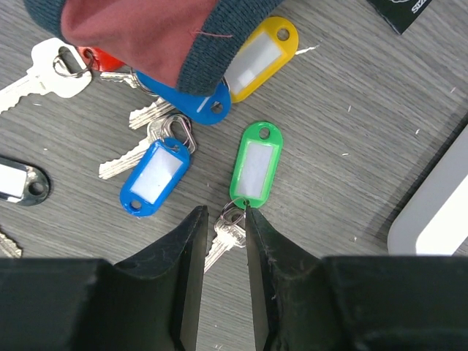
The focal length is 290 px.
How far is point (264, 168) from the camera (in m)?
0.154
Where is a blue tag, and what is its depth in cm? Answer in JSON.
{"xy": [164, 164], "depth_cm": 14.7}
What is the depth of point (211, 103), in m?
0.135
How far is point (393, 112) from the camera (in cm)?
15.4
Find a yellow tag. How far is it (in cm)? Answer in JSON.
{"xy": [268, 49], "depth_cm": 13.4}
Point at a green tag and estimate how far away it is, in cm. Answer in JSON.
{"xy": [260, 148], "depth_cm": 15.1}
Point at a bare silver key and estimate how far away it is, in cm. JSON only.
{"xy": [41, 80], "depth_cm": 13.4}
